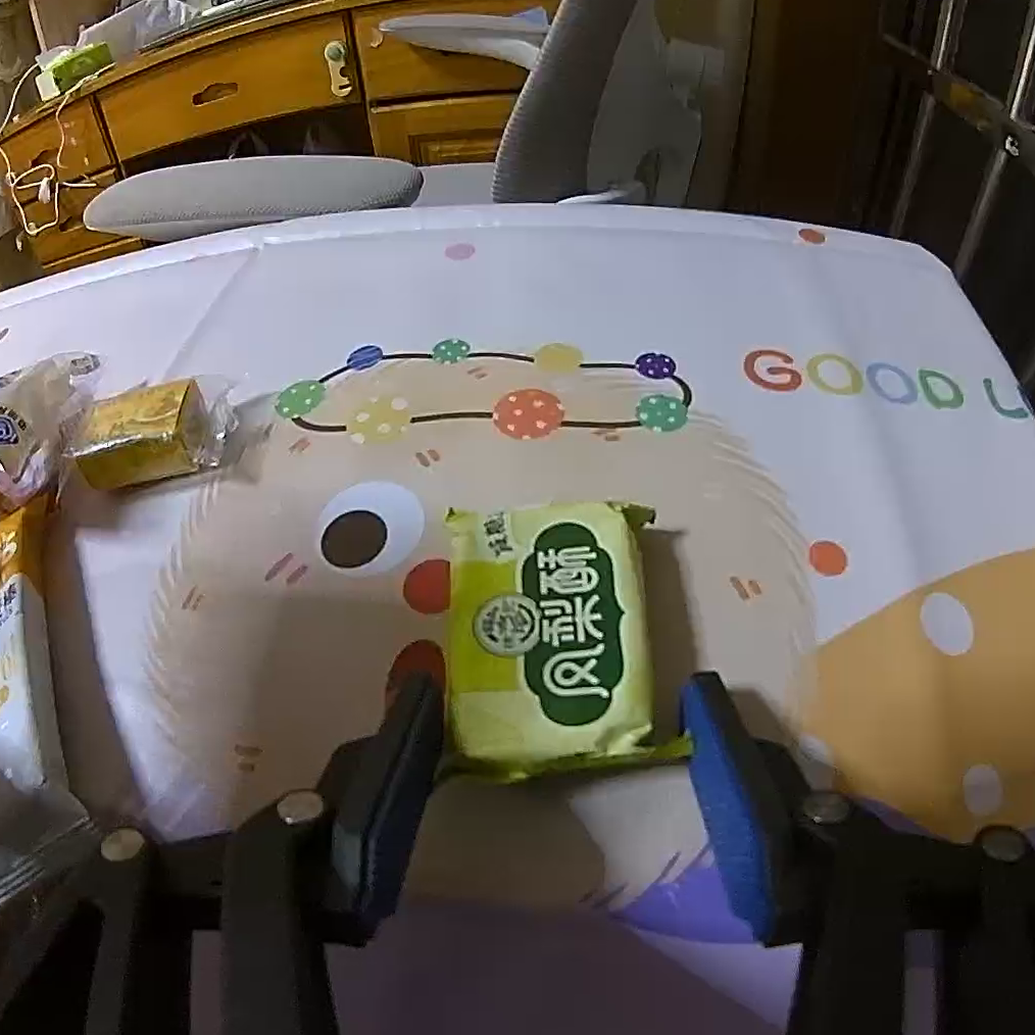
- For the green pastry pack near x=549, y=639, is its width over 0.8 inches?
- yep
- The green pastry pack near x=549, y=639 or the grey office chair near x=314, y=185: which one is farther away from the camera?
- In terms of distance to the camera, between the green pastry pack near x=549, y=639 and the grey office chair near x=314, y=185 the larger belongs to the grey office chair.
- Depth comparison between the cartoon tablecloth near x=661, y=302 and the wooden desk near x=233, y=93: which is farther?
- From the camera's viewpoint, the farther of the cartoon tablecloth near x=661, y=302 and the wooden desk near x=233, y=93 is the wooden desk.
